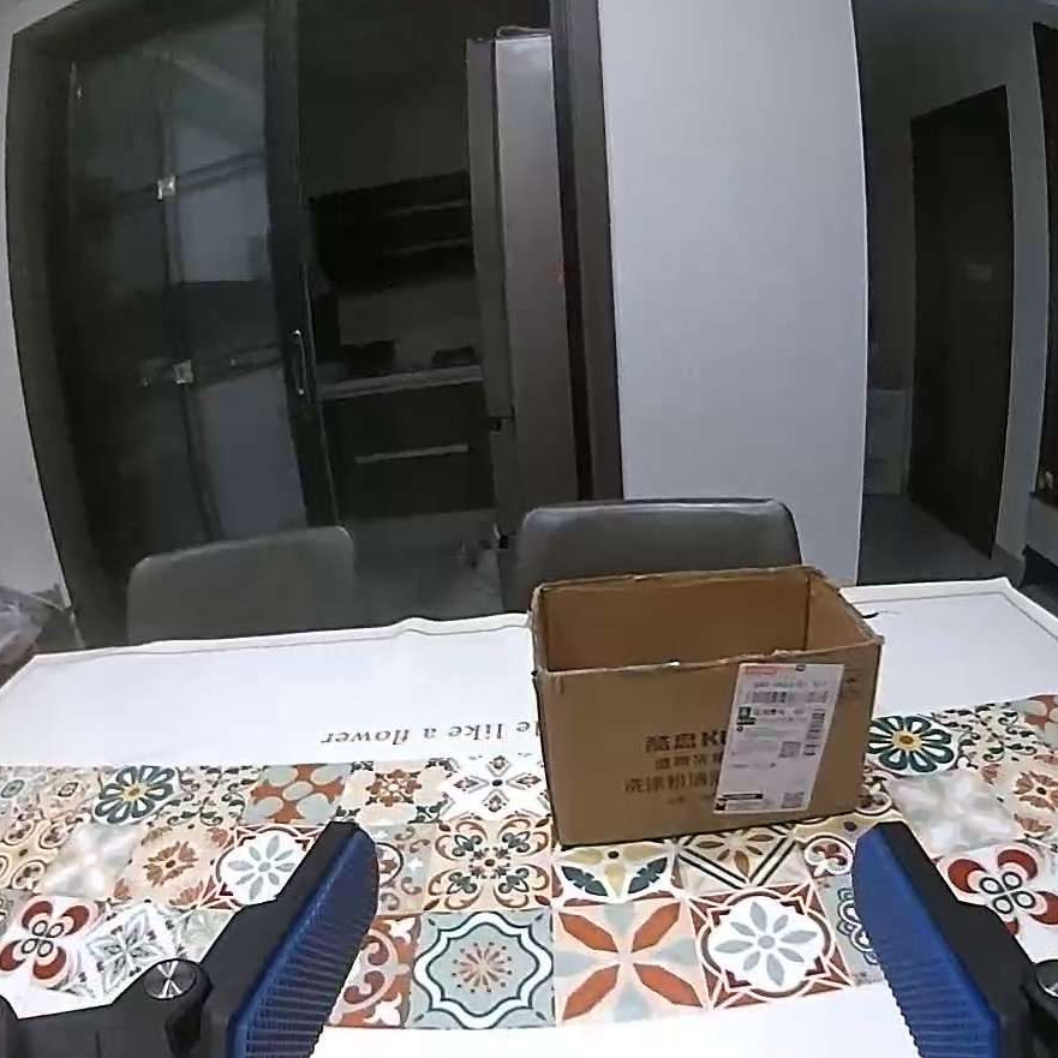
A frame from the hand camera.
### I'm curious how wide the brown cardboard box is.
about 9.0 inches

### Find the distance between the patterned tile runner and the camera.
about 18.8 inches

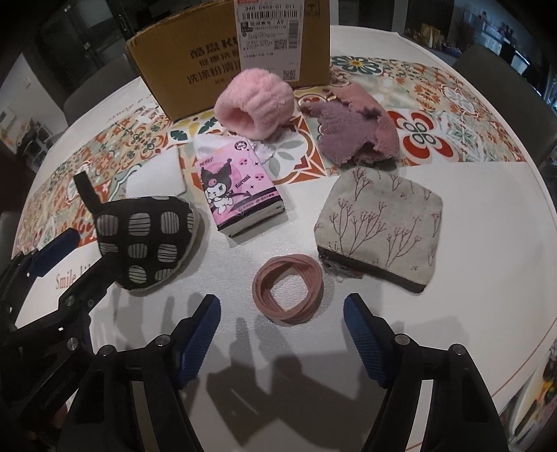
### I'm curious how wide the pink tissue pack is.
about 1.9 inches

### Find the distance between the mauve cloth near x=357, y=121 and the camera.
about 6.9 inches

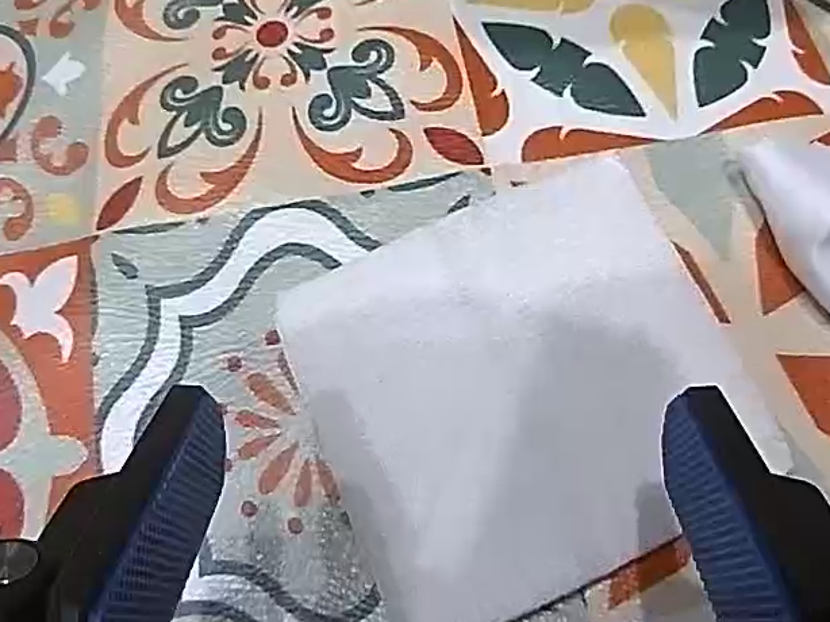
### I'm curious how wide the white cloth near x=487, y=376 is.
about 3.1 inches

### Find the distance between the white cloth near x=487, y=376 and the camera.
about 6.1 inches

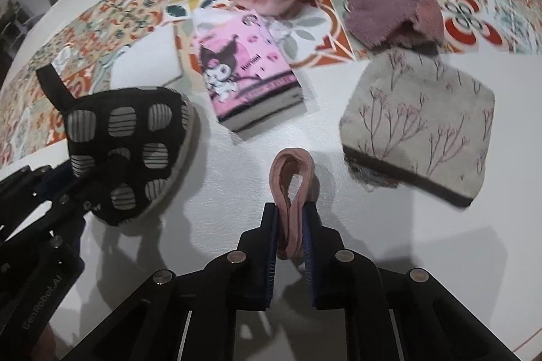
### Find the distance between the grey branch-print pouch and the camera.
about 5.2 inches

